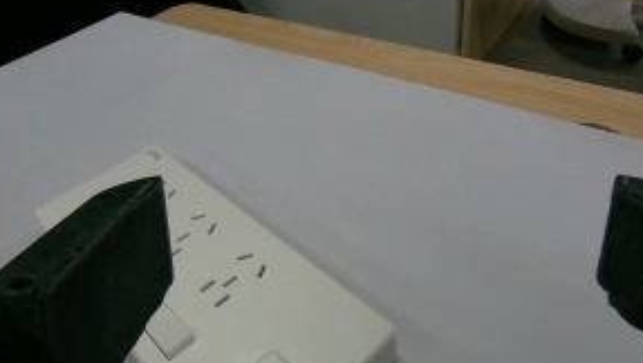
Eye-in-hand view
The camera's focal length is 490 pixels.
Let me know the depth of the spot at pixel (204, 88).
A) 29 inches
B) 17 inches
B)

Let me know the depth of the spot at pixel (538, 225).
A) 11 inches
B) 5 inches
A)

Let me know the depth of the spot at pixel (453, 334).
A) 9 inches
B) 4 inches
A)

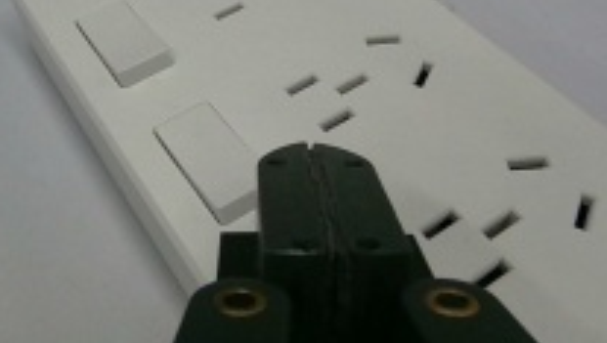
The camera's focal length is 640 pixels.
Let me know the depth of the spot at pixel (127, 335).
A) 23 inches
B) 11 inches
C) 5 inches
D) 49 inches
C)

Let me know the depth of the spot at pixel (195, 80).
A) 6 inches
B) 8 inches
A)

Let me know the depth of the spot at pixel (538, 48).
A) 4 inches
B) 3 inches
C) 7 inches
C)

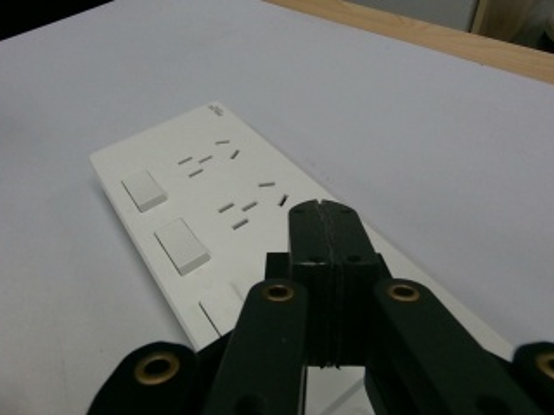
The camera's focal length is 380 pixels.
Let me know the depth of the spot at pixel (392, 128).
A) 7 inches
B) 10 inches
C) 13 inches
B)

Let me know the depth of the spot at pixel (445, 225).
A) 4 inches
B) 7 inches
B)

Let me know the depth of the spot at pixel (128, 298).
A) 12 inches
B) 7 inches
B)

